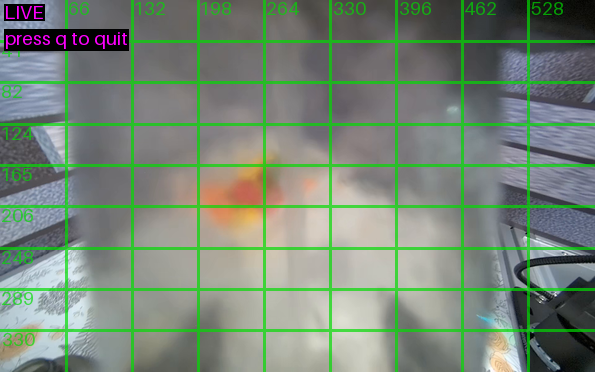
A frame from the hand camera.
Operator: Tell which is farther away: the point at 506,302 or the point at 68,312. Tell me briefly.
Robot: The point at 506,302, by depth.
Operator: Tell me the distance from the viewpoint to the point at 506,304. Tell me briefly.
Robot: About 14.1 inches from the camera.
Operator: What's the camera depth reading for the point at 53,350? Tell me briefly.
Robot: Around 10.6 inches.
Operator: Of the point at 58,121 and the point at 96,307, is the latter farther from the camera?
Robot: No
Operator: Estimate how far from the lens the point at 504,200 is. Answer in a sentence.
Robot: I'd estimate 20.2 inches.
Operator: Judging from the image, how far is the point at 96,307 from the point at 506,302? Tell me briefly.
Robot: roughly 24.3 inches
